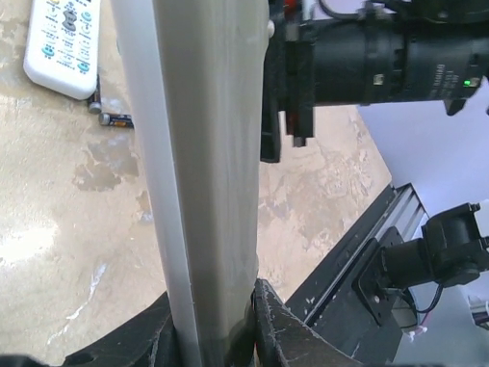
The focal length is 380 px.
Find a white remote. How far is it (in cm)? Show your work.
Position in the image: (64, 21)
Endpoints: (27, 40), (97, 43)
Span in pixels = √((97 - 27)² + (43 - 40)²) = 70 px
Actual span ≈ 5.2 cm
Distance = focal length × actual span / span in pixels = 380 × 5.2 / 70 = 28.2 cm
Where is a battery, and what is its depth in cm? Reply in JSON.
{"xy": [107, 117], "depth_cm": 30.0}
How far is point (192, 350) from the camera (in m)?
0.097
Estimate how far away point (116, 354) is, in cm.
7.4
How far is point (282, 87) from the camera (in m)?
0.231
